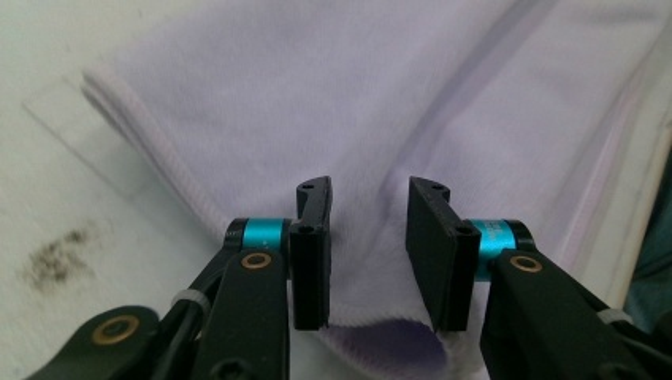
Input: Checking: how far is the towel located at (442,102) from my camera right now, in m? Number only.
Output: 0.164
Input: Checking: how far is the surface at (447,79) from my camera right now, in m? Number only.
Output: 0.164
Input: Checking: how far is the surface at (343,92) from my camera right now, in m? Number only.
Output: 0.160
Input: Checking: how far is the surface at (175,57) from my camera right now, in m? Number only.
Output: 0.137
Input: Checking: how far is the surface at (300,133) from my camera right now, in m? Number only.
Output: 0.143
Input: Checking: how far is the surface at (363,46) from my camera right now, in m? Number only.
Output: 0.173
